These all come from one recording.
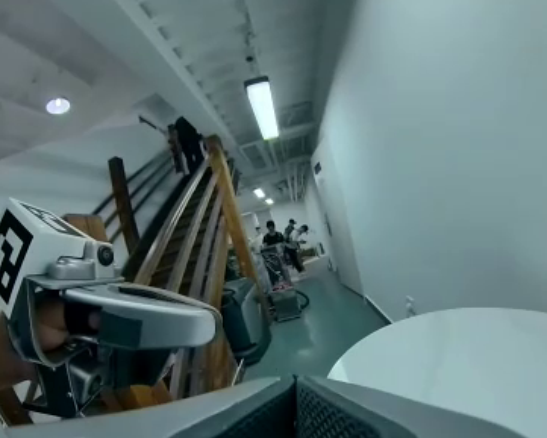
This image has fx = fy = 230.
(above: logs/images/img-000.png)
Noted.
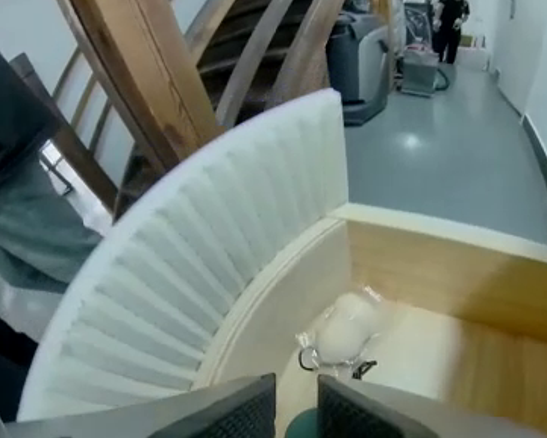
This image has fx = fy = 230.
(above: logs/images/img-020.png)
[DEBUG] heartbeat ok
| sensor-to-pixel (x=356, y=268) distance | 0.6 feet. |
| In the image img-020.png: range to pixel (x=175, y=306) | 0.3 feet. |
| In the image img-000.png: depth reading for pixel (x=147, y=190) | 11.7 feet. |
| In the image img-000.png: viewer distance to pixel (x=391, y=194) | 4.1 feet. |
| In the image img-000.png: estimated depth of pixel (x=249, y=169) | 13.6 feet. |
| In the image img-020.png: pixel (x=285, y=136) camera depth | 0.4 feet. |
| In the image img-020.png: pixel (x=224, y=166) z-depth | 0.3 feet. |
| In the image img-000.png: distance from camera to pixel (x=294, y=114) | 9.8 feet. |
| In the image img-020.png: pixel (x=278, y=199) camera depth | 0.4 feet. |
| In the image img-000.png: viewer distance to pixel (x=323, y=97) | 7.3 feet. |
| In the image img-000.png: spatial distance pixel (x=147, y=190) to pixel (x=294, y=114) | 8.1 feet. |
